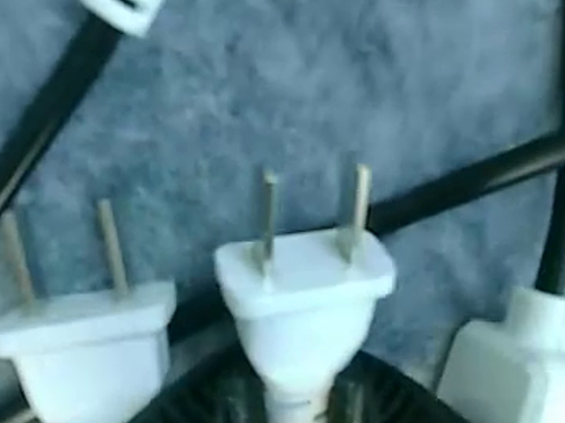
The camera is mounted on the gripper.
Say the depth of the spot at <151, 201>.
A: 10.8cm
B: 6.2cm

A

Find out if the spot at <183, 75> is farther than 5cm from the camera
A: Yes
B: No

A

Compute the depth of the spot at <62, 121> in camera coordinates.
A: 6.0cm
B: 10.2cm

B

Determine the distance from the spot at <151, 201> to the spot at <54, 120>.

1.7cm

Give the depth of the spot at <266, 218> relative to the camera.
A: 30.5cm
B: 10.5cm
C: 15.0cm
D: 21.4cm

B

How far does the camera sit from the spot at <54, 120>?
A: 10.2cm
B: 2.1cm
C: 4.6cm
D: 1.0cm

A

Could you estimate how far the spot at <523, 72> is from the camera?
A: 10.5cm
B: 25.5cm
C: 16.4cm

A

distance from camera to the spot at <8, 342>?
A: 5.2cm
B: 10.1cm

B

